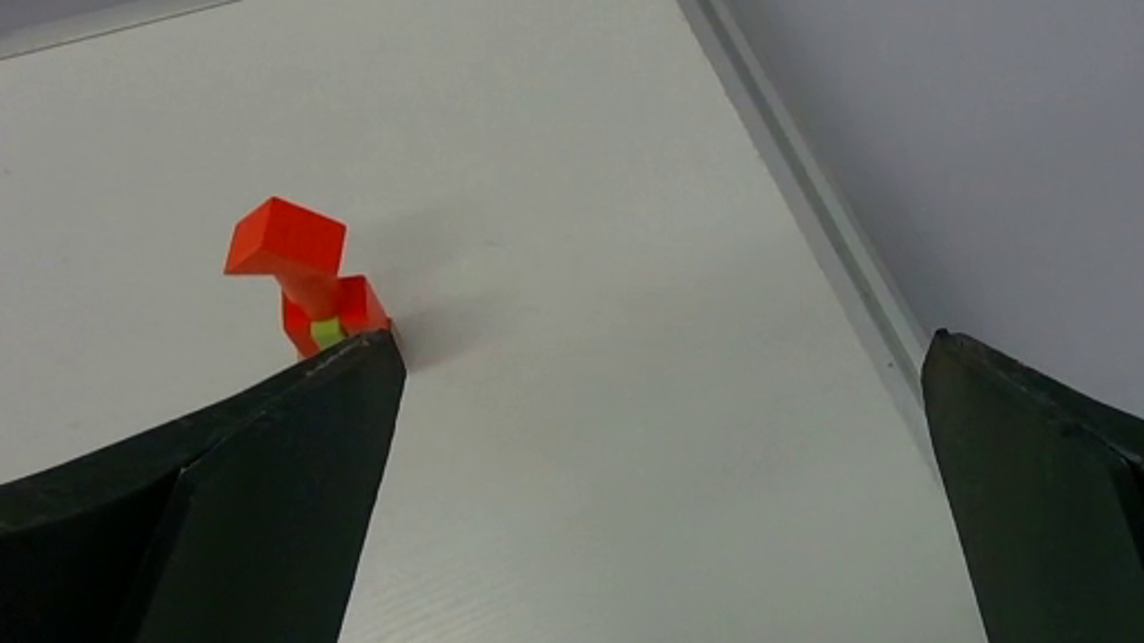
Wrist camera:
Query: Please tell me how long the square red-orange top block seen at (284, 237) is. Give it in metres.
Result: 0.04 metres
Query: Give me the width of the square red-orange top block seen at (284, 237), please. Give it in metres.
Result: 0.03 metres
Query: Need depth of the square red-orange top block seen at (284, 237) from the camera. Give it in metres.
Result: 0.37 metres
